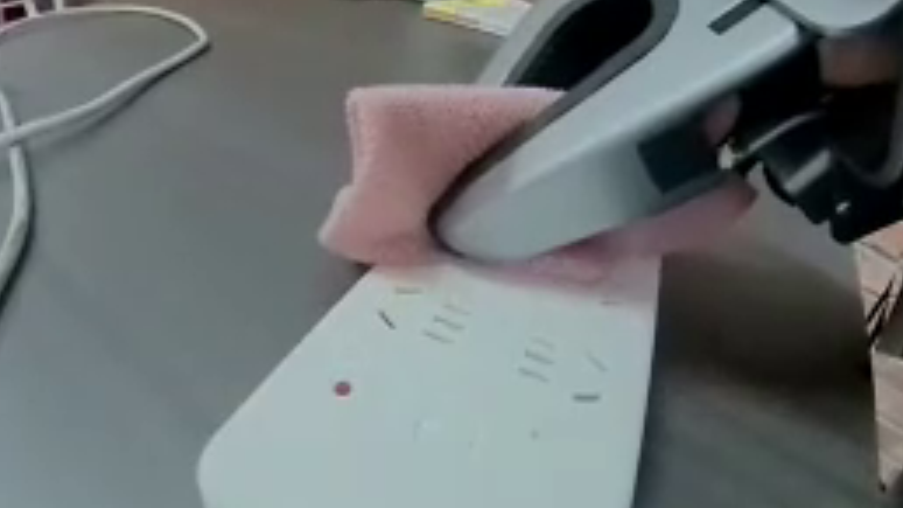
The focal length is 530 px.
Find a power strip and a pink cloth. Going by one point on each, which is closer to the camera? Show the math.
Power strip: at (428, 471), depth ~ 10.3 cm
Pink cloth: at (414, 138), depth ~ 12.9 cm
Comparison: 10.3 < 12.9
Answer: power strip
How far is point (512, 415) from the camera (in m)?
0.118
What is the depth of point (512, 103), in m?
0.135
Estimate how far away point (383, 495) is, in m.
0.098
